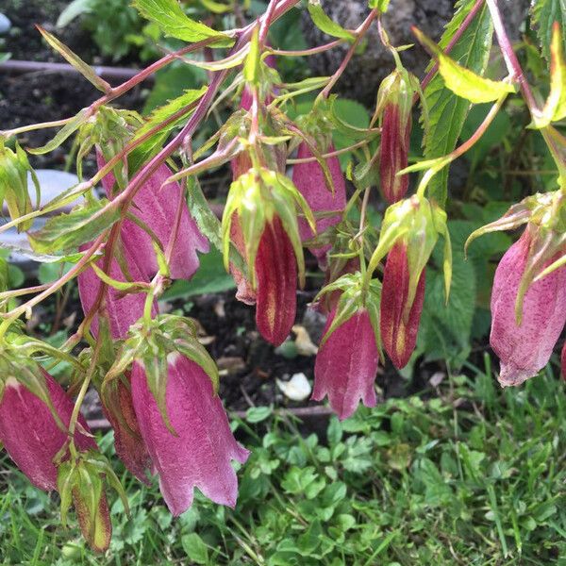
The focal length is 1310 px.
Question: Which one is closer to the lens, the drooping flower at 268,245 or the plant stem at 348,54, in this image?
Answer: The drooping flower is nearer the lens.

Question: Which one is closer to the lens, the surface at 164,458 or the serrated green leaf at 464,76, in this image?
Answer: The serrated green leaf at 464,76 is nearer the lens.

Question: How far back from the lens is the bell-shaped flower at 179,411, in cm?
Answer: Approximately 43.2 cm.

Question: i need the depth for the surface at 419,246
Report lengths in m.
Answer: Approximately 0.384 m.

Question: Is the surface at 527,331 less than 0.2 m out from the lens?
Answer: No.

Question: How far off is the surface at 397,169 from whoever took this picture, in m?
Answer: 0.434 m from the camera.

